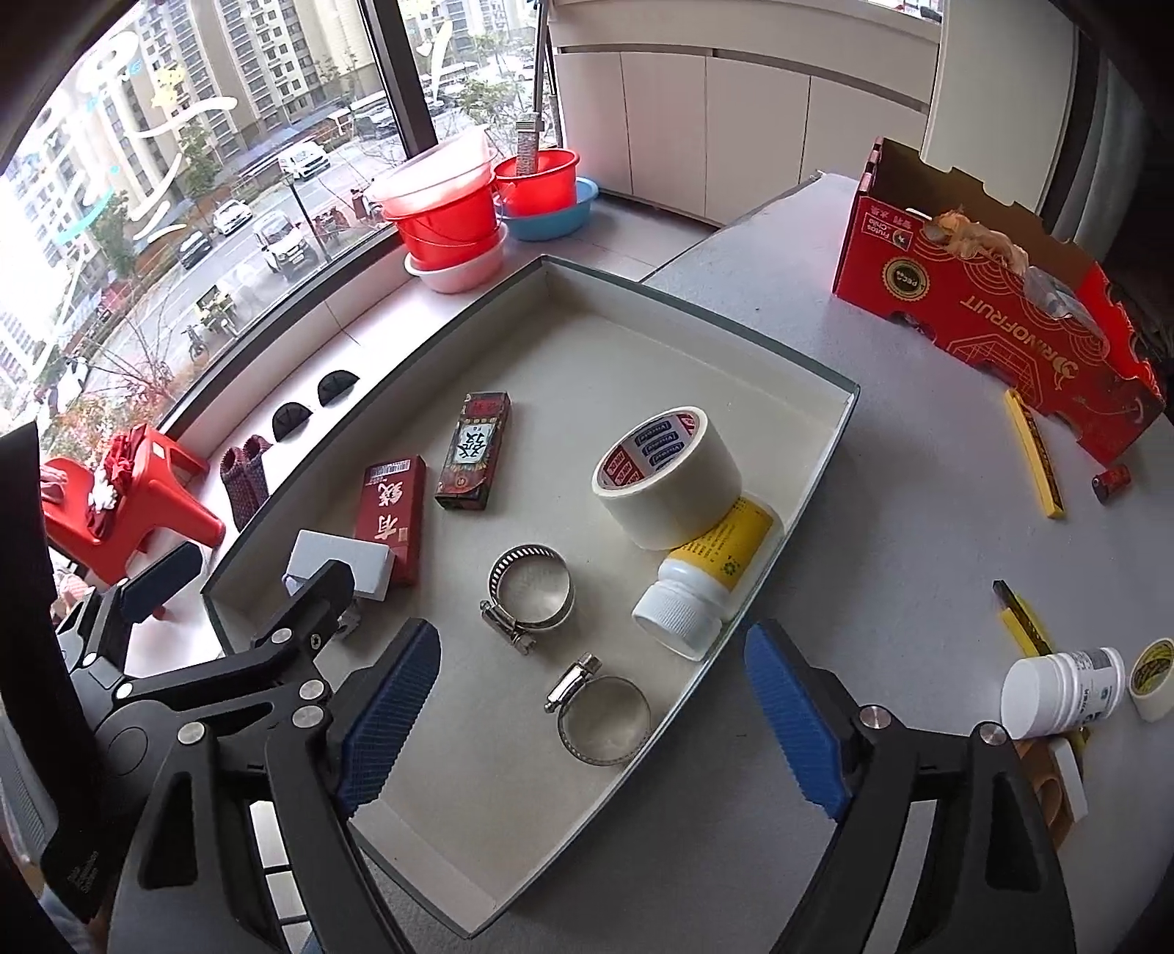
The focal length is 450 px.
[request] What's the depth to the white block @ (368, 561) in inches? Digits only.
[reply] 7.0
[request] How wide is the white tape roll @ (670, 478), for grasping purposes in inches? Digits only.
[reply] 1.9
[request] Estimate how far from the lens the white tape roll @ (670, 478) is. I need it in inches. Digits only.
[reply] 5.8
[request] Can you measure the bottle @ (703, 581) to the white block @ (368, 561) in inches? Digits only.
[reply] 5.4
